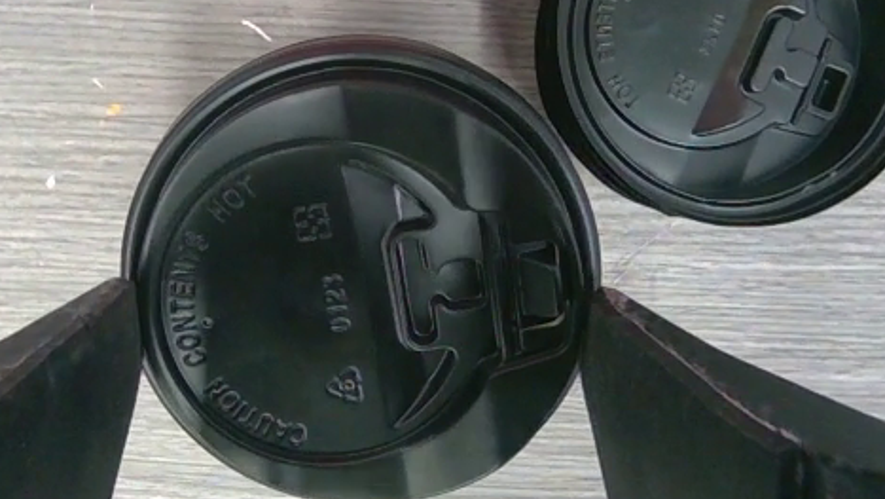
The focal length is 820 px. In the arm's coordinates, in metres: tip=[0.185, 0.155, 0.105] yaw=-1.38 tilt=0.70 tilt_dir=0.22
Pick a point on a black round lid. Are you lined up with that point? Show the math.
Black round lid: pixel (738, 27)
Going straight down, the gripper lands at: (358, 307)
Gap right in the image ≈ 0.092 m
Gap up in the image ≈ 0.051 m
Image right, in the arm's axes = (cos(yaw), sin(yaw)) = (cos(-1.38), sin(-1.38)) = (0.190, -0.982)
Image up, in the arm's axes = (-sin(yaw), cos(yaw)) = (0.982, 0.190)
Move = gap right · image right + gap up · image up = 0.092 · (0.190, -0.982) + 0.051 · (0.982, 0.190) = (0.068, -0.081) m
Goal = tip + move = (0.185, 0.155) + (0.068, -0.081) = (0.253, 0.074) m
Length of the move = √(0.068² + (-0.081)²) = 0.106 m
Lined up (within 0.02 m)? 0.106 ≥ 0.02, so no
